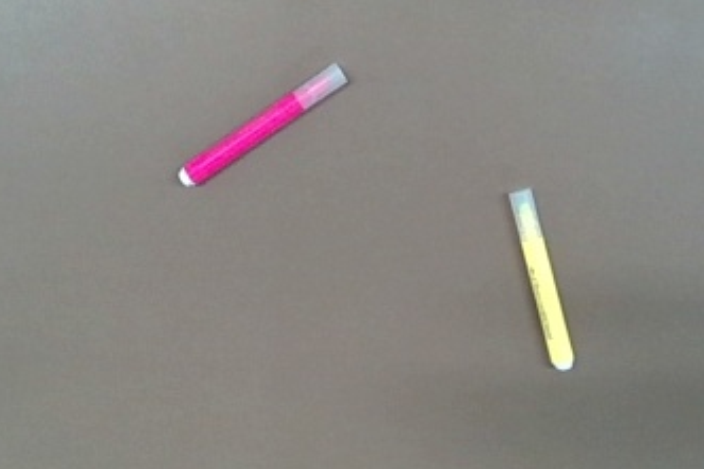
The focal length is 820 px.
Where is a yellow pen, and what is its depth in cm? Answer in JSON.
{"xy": [543, 279], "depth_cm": 58.2}
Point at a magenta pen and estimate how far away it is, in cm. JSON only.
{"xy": [264, 126], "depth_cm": 57.1}
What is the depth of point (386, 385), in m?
0.600
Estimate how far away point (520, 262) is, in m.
0.587
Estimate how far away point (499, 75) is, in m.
0.570
